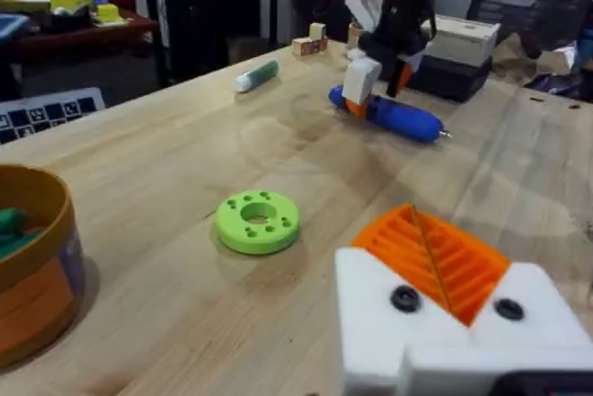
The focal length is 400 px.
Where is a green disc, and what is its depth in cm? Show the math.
Pixel: (257, 213)
Edge pixels: (216, 222), (298, 222)
Span in the image = 298 - 216 = 82 px
Actual span ≈ 8.2 cm
Depth = focal length * actual span / span in the image = 400 * 8.2 / 82 = 40.0 cm
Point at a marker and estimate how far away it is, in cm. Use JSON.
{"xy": [257, 76], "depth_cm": 75.1}
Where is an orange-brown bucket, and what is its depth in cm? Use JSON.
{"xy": [25, 290], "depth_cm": 26.2}
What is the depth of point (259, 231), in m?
0.397
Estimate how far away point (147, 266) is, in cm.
37.8
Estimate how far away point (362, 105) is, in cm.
63.1
